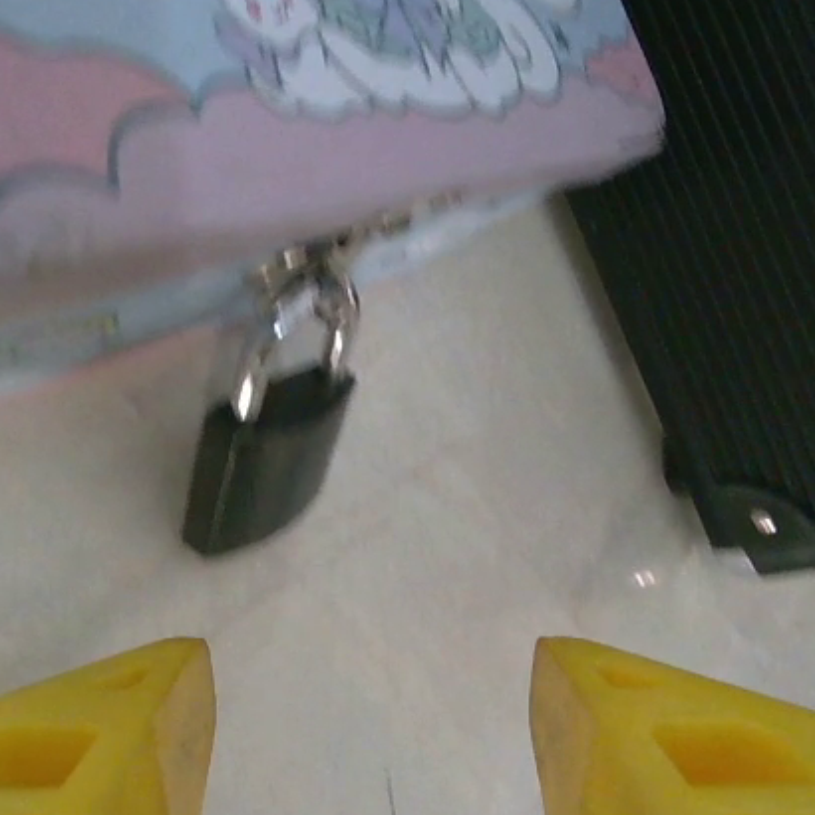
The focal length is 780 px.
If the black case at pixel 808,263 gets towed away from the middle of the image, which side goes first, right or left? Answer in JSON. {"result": "right"}
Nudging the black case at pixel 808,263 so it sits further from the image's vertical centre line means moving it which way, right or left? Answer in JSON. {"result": "right"}
